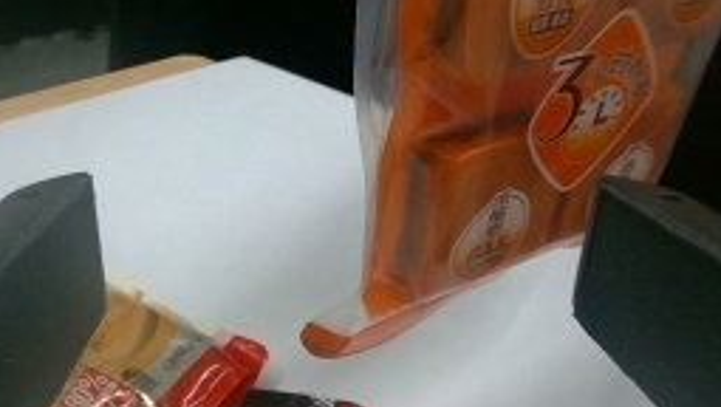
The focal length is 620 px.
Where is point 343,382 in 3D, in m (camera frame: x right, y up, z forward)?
(-0.009, -0.086, 0.290)

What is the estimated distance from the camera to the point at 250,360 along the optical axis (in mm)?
262

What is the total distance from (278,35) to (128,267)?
1090 millimetres

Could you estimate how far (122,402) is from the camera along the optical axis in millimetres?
230

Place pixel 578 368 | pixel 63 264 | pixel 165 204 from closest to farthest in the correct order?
pixel 63 264 < pixel 578 368 < pixel 165 204

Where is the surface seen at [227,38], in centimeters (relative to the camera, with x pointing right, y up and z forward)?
(-31.4, 38.8, 143.3)

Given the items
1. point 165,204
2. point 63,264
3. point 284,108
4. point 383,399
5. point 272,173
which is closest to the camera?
point 63,264

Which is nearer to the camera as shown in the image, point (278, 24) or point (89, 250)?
point (89, 250)

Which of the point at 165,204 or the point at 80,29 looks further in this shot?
the point at 80,29

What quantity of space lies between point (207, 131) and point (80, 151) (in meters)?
0.104

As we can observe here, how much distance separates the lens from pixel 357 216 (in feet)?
1.393

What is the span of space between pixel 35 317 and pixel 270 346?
0.759 feet

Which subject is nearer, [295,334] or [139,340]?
[139,340]

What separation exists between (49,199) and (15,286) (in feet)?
0.058

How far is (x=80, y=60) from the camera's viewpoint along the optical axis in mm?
2295

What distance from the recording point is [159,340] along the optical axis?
10.24 inches

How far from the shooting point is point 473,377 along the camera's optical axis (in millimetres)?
312

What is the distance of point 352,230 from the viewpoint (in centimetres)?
40.8

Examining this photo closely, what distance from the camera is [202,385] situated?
9.54 inches

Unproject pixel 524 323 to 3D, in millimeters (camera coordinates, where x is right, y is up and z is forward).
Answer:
(93, -69, 360)

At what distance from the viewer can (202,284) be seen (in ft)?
1.080

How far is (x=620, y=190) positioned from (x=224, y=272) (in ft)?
0.901

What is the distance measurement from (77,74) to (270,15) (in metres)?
1.173
